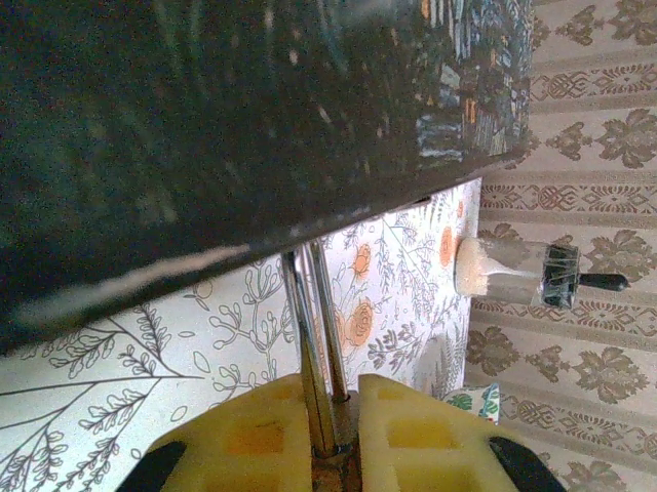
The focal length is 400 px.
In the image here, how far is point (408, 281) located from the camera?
0.305 meters

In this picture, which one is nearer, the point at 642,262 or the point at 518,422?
the point at 642,262

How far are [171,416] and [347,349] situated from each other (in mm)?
117

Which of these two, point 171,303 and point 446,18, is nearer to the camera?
point 446,18

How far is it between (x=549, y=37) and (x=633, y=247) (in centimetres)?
28.4

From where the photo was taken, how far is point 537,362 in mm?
510

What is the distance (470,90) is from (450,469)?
0.237ft

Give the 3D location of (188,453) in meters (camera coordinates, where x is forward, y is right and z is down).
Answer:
(0.061, -0.022, 0.032)

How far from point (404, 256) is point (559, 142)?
0.343 m

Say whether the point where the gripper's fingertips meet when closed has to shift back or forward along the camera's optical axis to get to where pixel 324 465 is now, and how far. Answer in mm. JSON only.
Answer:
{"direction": "back", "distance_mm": 25}

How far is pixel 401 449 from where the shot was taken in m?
0.061

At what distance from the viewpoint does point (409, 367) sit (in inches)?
12.78

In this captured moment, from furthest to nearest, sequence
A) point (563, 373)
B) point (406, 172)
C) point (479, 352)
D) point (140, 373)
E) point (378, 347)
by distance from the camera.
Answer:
point (479, 352)
point (563, 373)
point (378, 347)
point (140, 373)
point (406, 172)

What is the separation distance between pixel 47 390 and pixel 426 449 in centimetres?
9.1

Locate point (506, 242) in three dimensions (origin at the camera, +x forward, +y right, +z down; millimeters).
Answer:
(409, 179, -4)

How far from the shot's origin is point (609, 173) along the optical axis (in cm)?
47.5

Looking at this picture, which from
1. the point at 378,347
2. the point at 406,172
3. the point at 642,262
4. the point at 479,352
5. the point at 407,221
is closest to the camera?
the point at 406,172

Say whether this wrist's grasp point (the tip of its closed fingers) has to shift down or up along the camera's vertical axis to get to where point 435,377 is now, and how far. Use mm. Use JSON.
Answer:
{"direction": "down", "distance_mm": 96}

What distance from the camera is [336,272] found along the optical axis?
0.210 m

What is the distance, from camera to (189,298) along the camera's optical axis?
0.131 metres

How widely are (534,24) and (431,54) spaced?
0.575m

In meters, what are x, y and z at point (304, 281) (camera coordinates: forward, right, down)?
(0.069, -0.005, 0.006)

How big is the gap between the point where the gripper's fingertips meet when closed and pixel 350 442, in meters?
0.021

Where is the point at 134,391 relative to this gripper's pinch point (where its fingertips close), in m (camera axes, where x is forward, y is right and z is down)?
(0.023, -0.060, 0.008)

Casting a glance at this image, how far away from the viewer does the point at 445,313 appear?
40.4 cm

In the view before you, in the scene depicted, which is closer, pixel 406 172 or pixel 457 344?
pixel 406 172

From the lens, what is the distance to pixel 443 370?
0.421 meters
